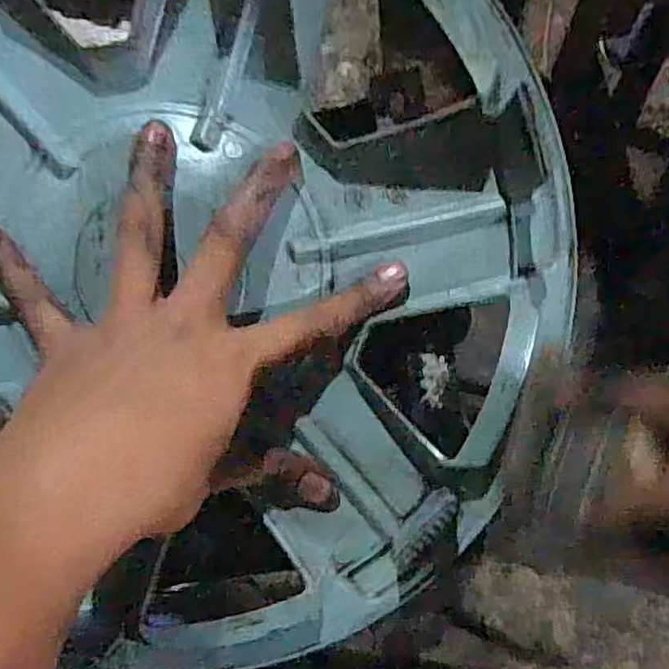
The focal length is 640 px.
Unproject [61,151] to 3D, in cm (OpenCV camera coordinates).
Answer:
(-11.7, -7.5, 30.6)

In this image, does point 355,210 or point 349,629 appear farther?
point 355,210

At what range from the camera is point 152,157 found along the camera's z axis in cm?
29.1

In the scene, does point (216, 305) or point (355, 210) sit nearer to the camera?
point (216, 305)

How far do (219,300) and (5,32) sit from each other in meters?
0.146

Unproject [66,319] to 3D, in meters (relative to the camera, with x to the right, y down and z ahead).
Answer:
(-0.110, -0.003, 0.280)

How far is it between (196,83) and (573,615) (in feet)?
2.096

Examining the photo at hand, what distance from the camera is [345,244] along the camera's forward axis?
0.305 metres

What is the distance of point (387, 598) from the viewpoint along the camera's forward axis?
28.2 cm

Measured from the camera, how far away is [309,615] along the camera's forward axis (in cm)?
27.6

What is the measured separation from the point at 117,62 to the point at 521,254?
0.196 meters

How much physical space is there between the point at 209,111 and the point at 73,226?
78mm

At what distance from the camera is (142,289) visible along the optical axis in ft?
0.911

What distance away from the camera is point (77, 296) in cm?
29.3

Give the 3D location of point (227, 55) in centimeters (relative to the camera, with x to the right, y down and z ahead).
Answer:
(-4.5, -11.8, 31.0)

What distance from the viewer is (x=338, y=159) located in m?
0.311

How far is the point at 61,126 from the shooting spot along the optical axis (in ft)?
1.012

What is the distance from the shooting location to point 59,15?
0.308 meters

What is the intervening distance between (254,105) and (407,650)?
578 mm

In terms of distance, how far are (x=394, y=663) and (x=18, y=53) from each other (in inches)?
24.39

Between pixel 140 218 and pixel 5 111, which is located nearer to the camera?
pixel 140 218
